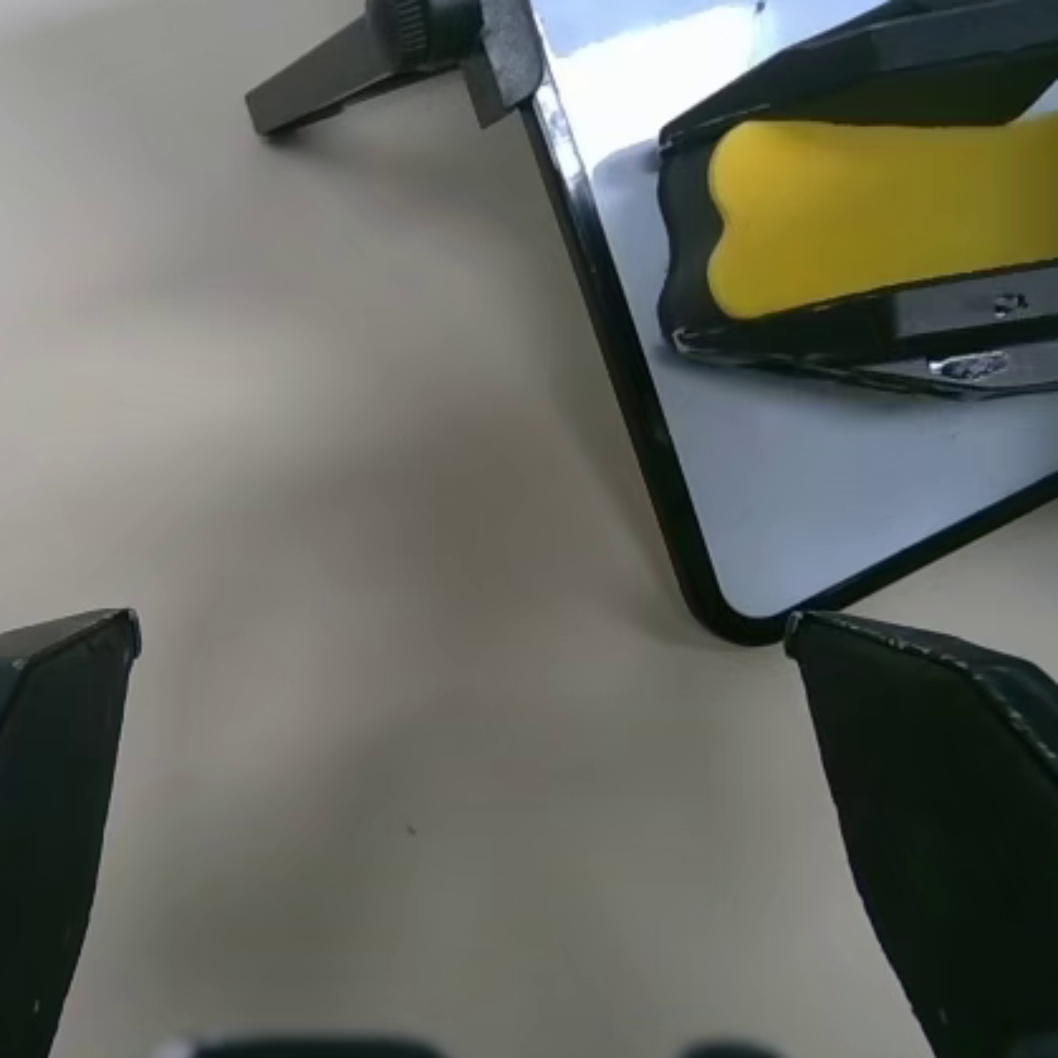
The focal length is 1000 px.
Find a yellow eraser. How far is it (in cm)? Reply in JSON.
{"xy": [832, 213], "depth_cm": 13.0}
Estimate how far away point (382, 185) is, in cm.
14.7
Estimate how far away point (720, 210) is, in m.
0.129
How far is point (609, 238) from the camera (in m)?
0.136
